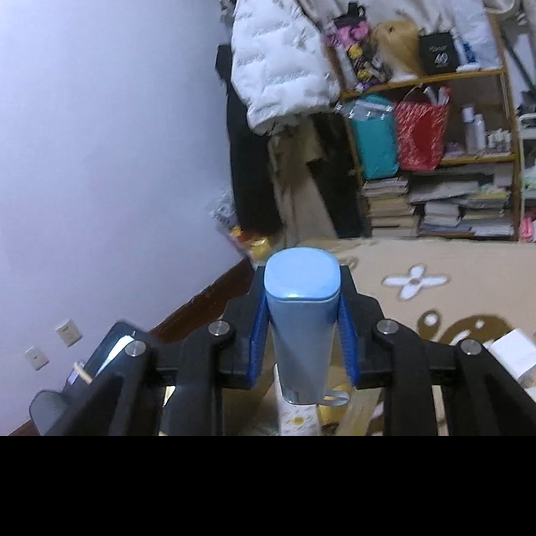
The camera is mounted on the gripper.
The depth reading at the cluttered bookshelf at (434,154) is 86.4 cm.
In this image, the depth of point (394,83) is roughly 88.9 cm.
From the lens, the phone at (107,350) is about 15.8 cm away.
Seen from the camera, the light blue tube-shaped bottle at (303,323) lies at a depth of 9.8 cm.
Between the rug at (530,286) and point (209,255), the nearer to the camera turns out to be the rug at (530,286).
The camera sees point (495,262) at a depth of 35.8 cm.
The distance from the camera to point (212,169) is 130.9 cm.
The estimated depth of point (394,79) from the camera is 91.1 cm.
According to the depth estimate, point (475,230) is 92.0 cm from the camera.
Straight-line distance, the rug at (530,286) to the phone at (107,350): 51.7 cm.
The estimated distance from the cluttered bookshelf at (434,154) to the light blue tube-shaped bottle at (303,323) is 100.1 cm.
